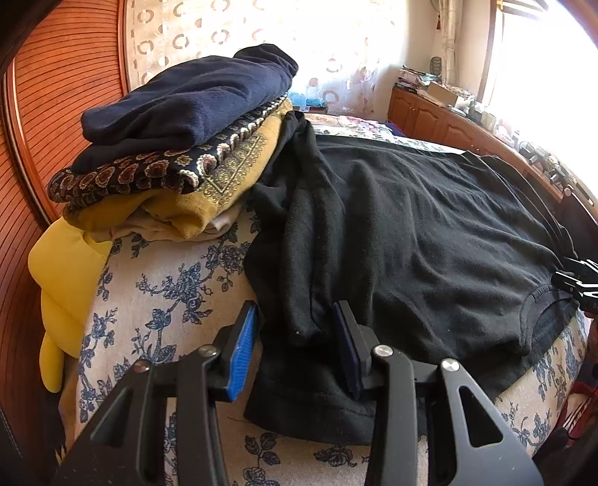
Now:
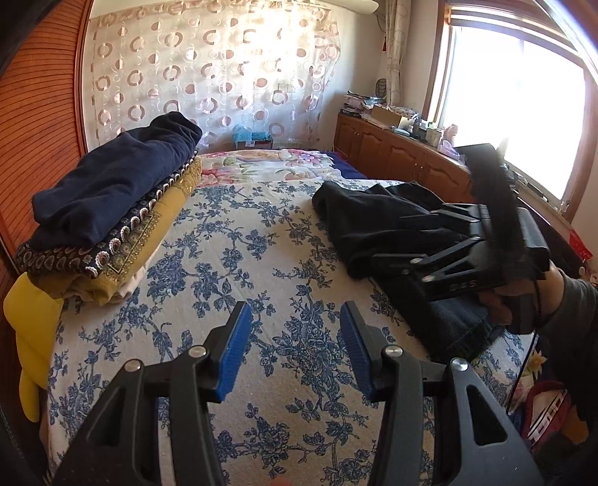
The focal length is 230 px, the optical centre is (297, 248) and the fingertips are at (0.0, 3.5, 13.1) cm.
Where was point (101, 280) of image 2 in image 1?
[195, 200]
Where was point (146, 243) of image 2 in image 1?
[254, 165]
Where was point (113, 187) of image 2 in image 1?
[219, 87]
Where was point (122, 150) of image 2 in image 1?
[216, 63]
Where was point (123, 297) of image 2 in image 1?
[217, 231]
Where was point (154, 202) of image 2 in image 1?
[261, 122]
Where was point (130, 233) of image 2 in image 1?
[237, 146]
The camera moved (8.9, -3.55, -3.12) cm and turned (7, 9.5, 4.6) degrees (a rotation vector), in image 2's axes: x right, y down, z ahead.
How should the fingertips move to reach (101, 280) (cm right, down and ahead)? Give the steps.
Match in image 1: (195, 200)
Lens distortion: too large to triangulate
Estimated depth ≈ 14.1 cm
Right of the camera ≈ -16.6 cm
Down from the camera ≈ 2.7 cm
Offset = (right, down, depth) - fingertips = (-16.6, 2.7, 14.1) - (0.0, 3.5, 13.1) = (-16.6, -0.8, 1.0) cm
Between the fingers? no
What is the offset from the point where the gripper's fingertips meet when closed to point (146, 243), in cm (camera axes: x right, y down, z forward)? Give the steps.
Match in image 1: (254, 165)
Lens distortion: too large to triangulate
Estimated depth ≈ 19.9 cm
Right of the camera ≈ -15.5 cm
Down from the camera ≈ -0.5 cm
Offset = (right, down, depth) - fingertips = (-15.5, -0.5, 19.9) - (0.0, 3.5, 13.1) = (-15.5, -4.0, 6.8) cm
Between the fingers? no
